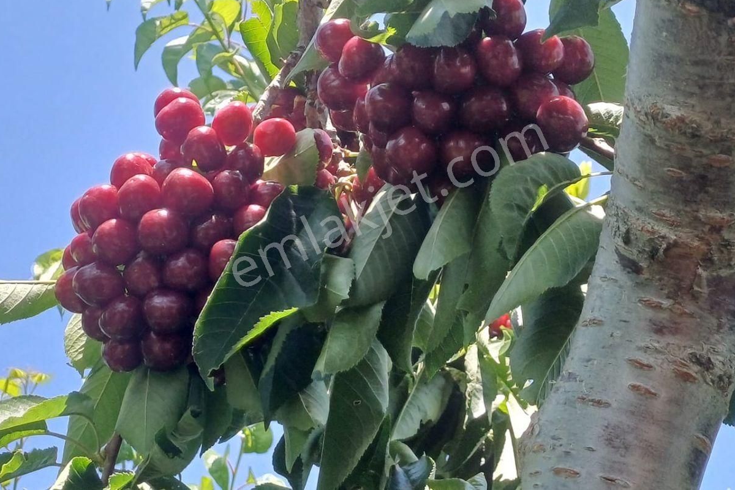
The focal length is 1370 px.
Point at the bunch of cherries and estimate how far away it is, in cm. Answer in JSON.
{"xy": [169, 229], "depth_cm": 75.0}
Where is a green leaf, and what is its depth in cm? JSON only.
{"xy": [269, 271], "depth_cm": 69.5}
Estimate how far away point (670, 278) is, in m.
0.605
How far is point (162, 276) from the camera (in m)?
0.757
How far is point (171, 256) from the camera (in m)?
0.757
